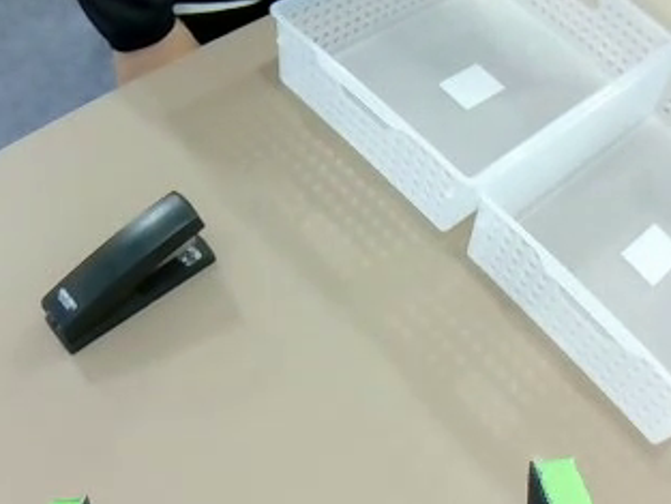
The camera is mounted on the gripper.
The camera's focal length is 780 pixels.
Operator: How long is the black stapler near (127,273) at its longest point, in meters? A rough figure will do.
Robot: 0.12 meters.
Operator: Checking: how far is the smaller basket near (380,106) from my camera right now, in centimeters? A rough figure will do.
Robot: 52 centimeters.
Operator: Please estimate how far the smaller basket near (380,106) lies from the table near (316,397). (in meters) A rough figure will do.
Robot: 0.20 meters.
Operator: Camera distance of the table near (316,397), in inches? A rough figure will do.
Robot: 19 inches.
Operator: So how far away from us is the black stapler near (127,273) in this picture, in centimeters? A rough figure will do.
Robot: 48 centimeters.
